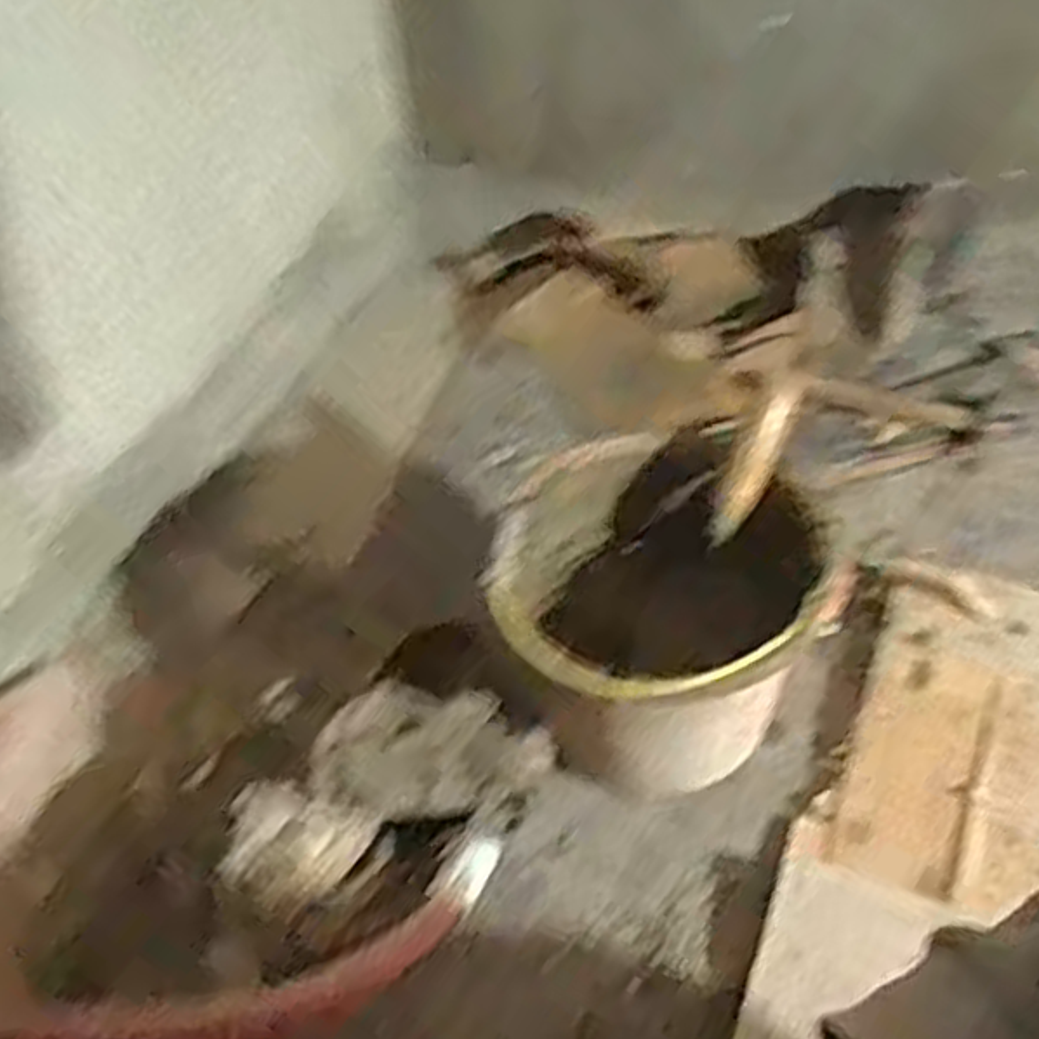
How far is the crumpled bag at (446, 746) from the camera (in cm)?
86.0
